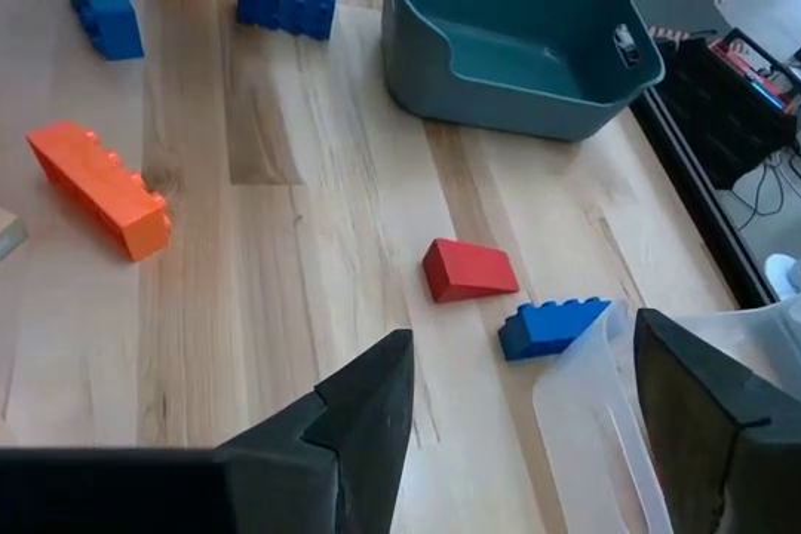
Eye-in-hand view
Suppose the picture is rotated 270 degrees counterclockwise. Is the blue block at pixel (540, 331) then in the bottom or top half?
bottom
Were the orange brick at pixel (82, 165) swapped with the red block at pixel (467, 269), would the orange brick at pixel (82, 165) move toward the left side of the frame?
no
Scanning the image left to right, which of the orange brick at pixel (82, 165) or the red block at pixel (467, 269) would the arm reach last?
the red block
